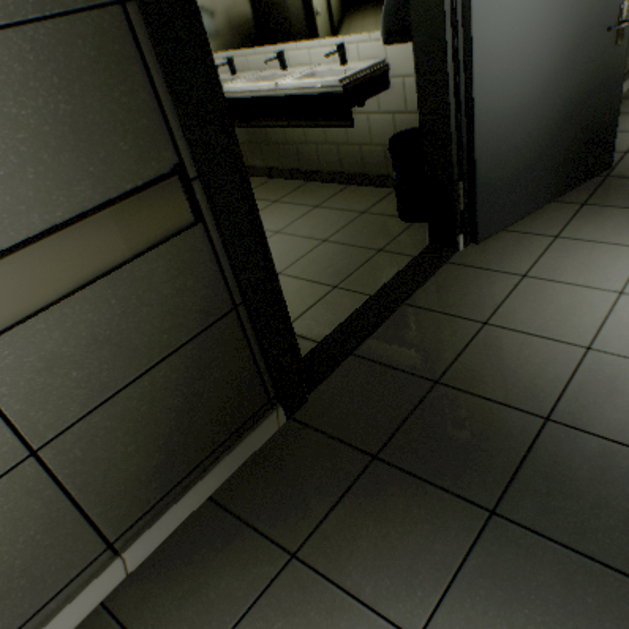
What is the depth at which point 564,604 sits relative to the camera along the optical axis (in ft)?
4.56

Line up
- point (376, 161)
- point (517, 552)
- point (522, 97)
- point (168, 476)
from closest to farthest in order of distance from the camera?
point (517, 552)
point (168, 476)
point (522, 97)
point (376, 161)

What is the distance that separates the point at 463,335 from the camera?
2.52 metres

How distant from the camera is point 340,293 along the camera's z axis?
10.3ft

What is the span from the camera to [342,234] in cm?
382

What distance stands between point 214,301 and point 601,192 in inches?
118

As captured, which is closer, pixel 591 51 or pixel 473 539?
pixel 473 539

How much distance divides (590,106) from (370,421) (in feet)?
8.71

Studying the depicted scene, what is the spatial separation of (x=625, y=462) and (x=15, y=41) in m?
2.20

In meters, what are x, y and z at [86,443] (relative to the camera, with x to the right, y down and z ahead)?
(-0.71, 0.41, 1.60)

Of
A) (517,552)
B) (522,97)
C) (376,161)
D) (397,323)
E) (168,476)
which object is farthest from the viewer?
(376,161)

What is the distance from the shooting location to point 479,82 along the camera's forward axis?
2.73 m

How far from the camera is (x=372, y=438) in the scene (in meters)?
2.09

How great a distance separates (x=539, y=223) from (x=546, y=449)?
194 cm

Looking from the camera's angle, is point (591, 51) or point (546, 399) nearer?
point (546, 399)

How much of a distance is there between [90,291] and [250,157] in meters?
4.16

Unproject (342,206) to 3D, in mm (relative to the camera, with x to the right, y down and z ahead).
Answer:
(242, -888, 4287)

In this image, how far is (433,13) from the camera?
259 centimetres

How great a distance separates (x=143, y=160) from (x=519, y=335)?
1829 millimetres

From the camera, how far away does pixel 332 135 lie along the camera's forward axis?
4.52 meters

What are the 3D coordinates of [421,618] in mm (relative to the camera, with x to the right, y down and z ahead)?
(323, 918, 1448)

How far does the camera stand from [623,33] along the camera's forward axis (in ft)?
10.6

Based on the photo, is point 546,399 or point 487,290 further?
point 487,290
